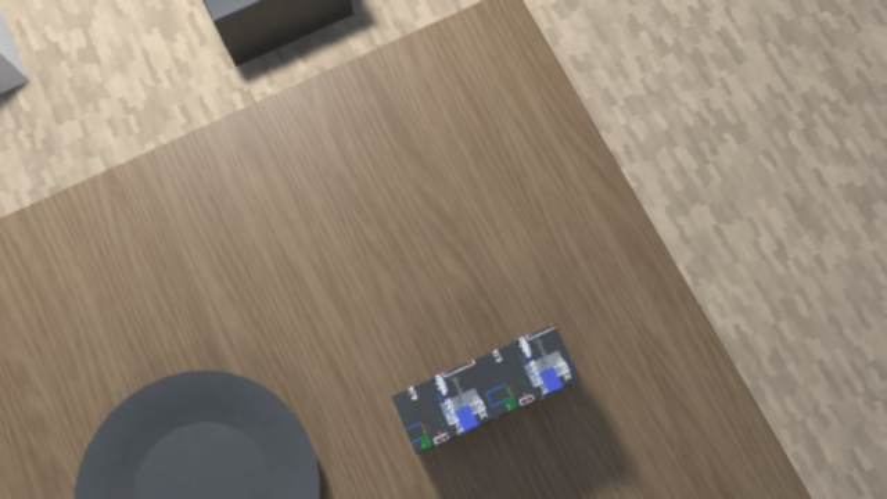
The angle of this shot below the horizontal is 76°.
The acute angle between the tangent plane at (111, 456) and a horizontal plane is 24°.
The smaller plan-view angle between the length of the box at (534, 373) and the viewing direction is 66°.
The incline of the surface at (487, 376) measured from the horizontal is 0°.
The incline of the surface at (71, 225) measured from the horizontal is 0°.
